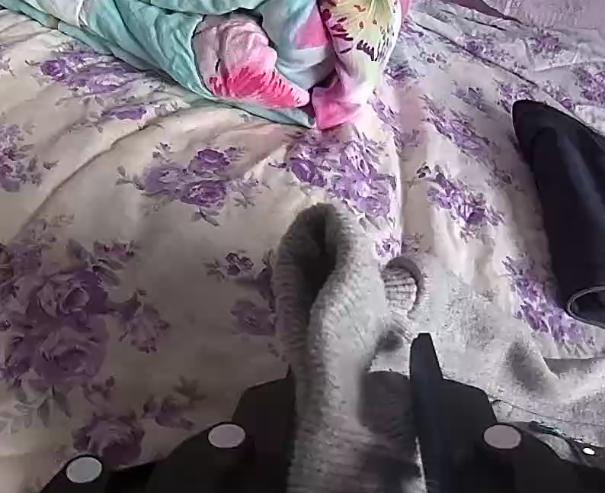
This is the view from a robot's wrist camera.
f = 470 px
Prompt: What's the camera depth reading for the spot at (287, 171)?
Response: roughly 22.4 centimeters

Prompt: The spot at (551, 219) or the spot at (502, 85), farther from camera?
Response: the spot at (502, 85)

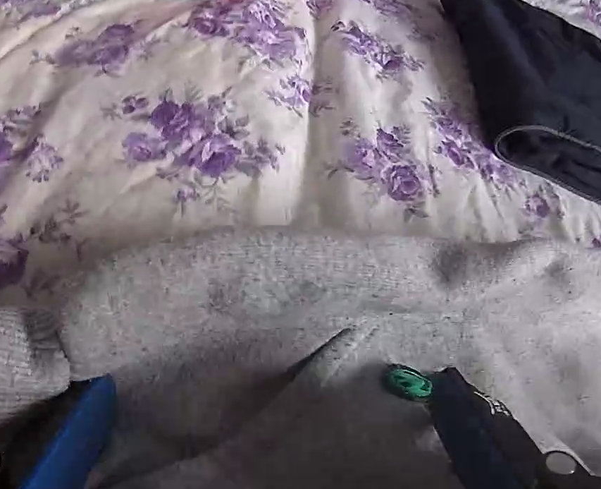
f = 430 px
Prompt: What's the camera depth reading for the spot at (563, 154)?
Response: roughly 24.1 centimeters

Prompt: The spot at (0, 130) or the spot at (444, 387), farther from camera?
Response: the spot at (0, 130)

